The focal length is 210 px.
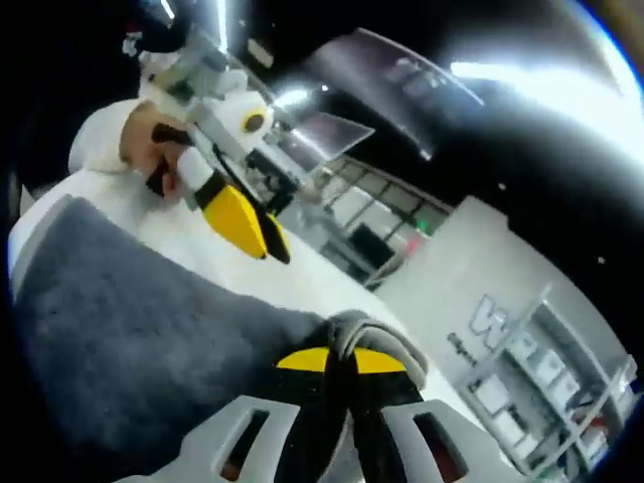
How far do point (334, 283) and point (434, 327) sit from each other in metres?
2.257

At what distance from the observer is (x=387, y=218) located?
13.301 feet

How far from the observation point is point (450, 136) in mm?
487

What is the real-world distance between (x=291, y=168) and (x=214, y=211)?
0.439 m

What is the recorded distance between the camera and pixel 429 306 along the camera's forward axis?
8.012 ft

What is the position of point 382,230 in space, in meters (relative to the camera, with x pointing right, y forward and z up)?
(0.898, 3.998, 0.358)

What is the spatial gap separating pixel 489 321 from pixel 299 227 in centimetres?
255.6

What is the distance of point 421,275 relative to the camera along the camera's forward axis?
2.641 metres

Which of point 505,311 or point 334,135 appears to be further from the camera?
point 505,311

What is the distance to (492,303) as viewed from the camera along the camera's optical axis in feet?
6.613

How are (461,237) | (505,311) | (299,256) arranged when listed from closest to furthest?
(299,256) < (505,311) < (461,237)

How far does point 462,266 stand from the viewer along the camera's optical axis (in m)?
2.400

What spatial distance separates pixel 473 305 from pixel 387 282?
120.6 centimetres

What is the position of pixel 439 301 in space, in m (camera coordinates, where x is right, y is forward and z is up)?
(1.292, 2.398, -0.645)

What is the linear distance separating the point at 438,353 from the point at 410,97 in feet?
8.378

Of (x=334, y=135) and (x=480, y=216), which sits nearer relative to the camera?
(x=334, y=135)

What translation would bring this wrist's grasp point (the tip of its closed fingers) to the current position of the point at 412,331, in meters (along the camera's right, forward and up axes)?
(0.944, 2.294, -0.969)

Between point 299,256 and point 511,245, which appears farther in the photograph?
point 511,245

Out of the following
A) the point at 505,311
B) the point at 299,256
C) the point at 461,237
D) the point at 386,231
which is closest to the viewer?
the point at 299,256

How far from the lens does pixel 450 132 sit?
485mm

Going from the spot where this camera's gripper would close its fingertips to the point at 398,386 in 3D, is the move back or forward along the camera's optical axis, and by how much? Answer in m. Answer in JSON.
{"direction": "back", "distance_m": 0.052}

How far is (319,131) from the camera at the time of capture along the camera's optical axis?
0.615 metres

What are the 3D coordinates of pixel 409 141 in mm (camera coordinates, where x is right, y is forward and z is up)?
(204, 517, 302)

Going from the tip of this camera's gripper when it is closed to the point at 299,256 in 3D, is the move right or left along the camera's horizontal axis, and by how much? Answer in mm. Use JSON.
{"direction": "left", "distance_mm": 100}

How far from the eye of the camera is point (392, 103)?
0.509 m

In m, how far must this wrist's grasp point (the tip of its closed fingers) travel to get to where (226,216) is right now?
0.114

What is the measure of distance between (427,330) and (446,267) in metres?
0.845
